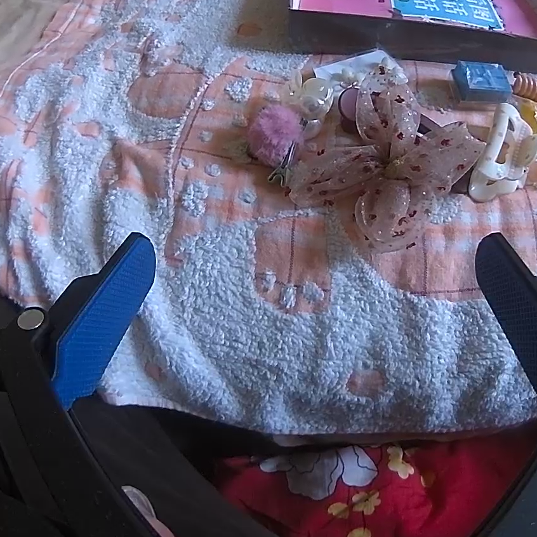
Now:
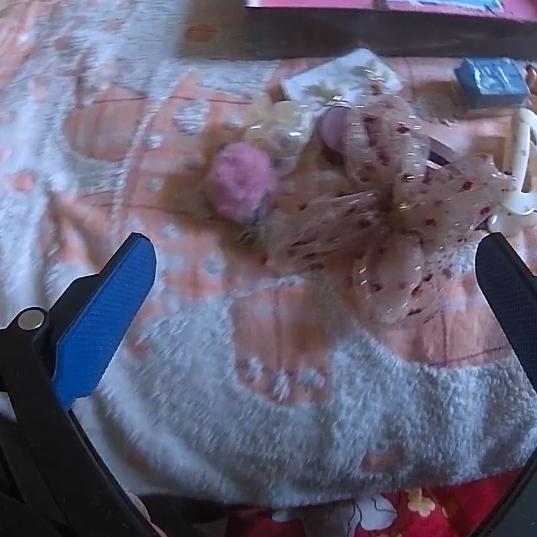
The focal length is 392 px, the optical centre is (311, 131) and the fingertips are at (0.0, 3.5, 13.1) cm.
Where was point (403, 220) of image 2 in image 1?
[396, 171]
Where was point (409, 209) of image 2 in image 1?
[401, 163]
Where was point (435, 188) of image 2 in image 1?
[422, 146]
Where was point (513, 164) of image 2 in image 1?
[490, 143]
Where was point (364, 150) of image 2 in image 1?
[370, 114]
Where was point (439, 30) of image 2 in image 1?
[443, 40]
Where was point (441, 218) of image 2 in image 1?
[424, 166]
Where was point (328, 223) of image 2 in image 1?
[339, 166]
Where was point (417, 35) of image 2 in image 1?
[424, 42]
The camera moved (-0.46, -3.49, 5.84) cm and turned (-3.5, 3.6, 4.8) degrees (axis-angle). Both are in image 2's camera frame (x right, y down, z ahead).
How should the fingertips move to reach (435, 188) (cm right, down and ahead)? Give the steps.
In image 1: (422, 146)
Lens distortion: small
With the camera's turn undone = (422, 146) rotated by (3.5, -3.6, -4.8) degrees = (396, 114)
Disparity in y = 114 − 188 = -74 px
Pixels from centre = 114 − 131 = -17 px
Depth = (focal length × move down − pixels from centre × move ahead) ÷ disparity = (392 × (-3.49) − (-17) × 5.84) ÷ (-74) = (-1368.08 − (-99.28)) ÷ (-74) = -1268.8 ÷ (-74) = 17.1 cm
Right of the camera ≈ 5.7 cm
Down from the camera ≈ 2.6 cm
Offset = (right, down, depth) − fingertips = (5.7, 2.6, 17.1) − (0.0, 3.5, 13.1) = (5.7, -0.9, 4.0) cm
Between the fingers? no
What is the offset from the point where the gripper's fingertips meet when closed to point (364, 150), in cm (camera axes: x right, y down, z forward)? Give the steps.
In image 1: (370, 114)
Lens distortion: small
With the camera's turn undone = (370, 114) rotated by (3.5, -3.6, -4.8) degrees = (343, 86)
Disparity in y = 86 − 150 = -64 px
Pixels from centre = 86 − 131 = -45 px
Depth = (focal length × move down − pixels from centre × move ahead) ÷ disparity = (392 × (-3.49) − (-45) × 5.84) ÷ (-64) = (-1368.08 − (-262.8)) ÷ (-64) = -1105.28 ÷ (-64) = 17.3 cm
Right of the camera = (x − centre x) × depth ÷ focal length = (364 − 311) × 17.3 ÷ 392 = 2.3 cm
Down from the camera = (y − centre y) × depth ÷ focal length = (150 − 131) × 17.3 ÷ 392 = 0.8 cm
Offset = (right, down, depth) − fingertips = (2.3, 0.8, 17.3) − (0.0, 3.5, 13.1) = (2.3, -2.7, 4.2) cm
Between the fingers? no
